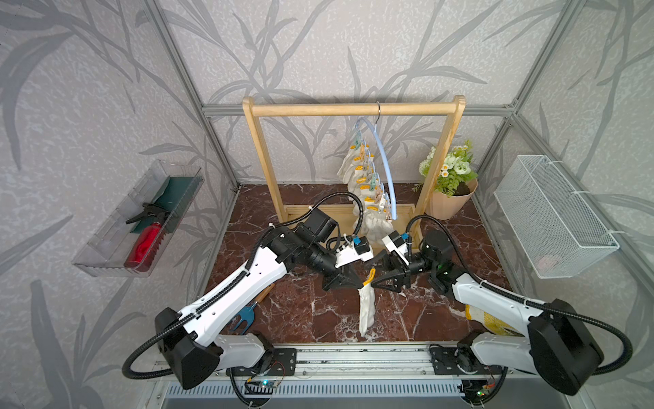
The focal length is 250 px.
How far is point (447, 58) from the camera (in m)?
0.844
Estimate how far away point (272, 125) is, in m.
1.035
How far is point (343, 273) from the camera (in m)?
0.568
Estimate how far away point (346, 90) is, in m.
0.926
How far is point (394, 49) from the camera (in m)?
0.825
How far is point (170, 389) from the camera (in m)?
0.711
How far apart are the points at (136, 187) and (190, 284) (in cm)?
42.1
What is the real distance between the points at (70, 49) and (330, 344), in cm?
96.3
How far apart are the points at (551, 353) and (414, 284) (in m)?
0.509
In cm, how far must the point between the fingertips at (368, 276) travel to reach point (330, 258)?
14.0
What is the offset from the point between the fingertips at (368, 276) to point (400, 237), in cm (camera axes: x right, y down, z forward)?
7.5, -11.1, -4.6
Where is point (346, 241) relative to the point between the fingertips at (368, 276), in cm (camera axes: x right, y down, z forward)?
-5.9, -10.7, -9.2
